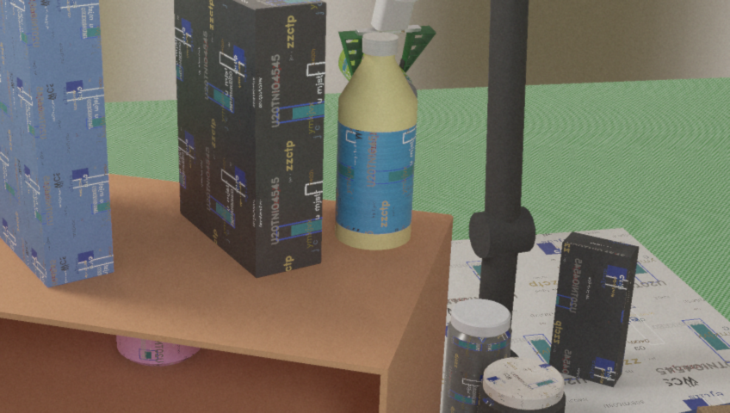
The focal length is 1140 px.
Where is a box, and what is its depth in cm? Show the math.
Position in the image: (593, 307)
Edges: (582, 378), (601, 238)
Span in pixels = sqrt((601 - 582)^2 + (378 - 238)^2) = 141 px
Real span ≈ 17.3 cm
Distance from the camera = focal length * real span / span in pixels = 1140 * 17.3 / 141 = 139.9 cm
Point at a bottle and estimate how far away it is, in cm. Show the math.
Position in the image: (375, 151)
Edges: (371, 248), (381, 33)
Span in pixels = sqrt((381 - 371)^2 + (248 - 33)^2) = 215 px
Real span ≈ 18.6 cm
Distance from the camera = focal length * real span / span in pixels = 1140 * 18.6 / 215 = 98.6 cm
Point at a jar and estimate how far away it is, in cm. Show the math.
Position in the image: (521, 387)
Edges: (480, 385), (563, 385)
Span in pixels = 563 - 480 = 83 px
Real span ≈ 8.2 cm
Distance from the camera = focal length * real span / span in pixels = 1140 * 8.2 / 83 = 112.6 cm
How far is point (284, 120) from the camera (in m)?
0.895
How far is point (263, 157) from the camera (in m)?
0.896
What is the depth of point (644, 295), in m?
1.561
